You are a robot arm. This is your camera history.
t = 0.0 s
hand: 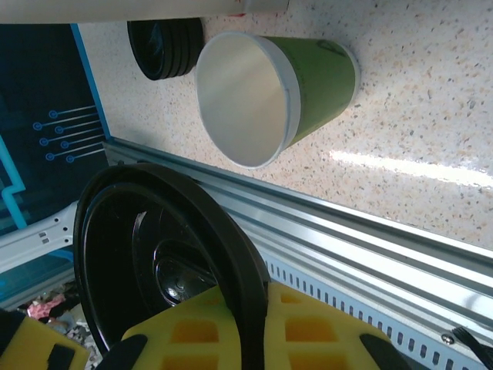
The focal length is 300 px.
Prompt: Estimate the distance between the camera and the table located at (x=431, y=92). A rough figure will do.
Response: approximately 209 mm

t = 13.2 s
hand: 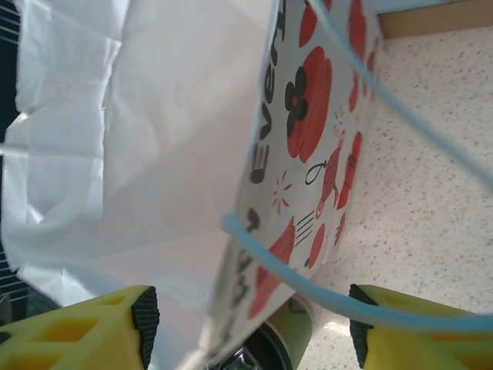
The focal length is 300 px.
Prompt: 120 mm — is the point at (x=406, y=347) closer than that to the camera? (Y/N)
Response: Y

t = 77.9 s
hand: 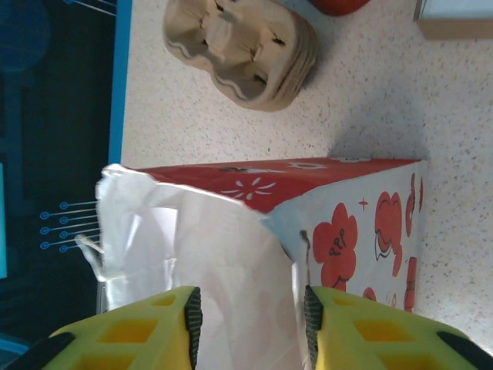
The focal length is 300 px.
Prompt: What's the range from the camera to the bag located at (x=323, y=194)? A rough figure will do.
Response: approximately 119 mm

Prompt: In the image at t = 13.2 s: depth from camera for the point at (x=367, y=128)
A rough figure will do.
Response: approximately 304 mm

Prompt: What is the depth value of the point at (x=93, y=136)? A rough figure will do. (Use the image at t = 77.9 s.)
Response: approximately 692 mm

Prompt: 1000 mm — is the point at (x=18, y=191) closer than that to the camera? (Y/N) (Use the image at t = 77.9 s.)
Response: Y

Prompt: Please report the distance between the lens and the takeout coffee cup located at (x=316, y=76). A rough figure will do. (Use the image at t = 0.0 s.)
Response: approximately 190 mm

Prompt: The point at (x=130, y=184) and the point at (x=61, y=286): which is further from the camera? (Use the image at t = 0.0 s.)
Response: the point at (x=61, y=286)

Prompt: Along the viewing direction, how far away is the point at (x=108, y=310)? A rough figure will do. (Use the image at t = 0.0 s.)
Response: approximately 122 mm

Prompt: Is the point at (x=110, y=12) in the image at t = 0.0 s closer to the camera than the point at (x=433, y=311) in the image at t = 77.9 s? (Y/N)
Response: Y

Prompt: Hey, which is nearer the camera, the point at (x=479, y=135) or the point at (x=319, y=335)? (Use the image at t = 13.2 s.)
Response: the point at (x=479, y=135)

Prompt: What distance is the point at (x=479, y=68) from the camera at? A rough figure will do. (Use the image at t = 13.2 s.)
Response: approximately 265 mm

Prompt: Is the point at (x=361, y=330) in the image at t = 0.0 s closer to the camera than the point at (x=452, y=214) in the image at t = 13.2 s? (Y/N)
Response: Y

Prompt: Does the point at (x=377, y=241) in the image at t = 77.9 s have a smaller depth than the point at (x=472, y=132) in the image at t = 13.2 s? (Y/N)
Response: Y

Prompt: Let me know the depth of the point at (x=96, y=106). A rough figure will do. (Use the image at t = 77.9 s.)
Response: approximately 677 mm

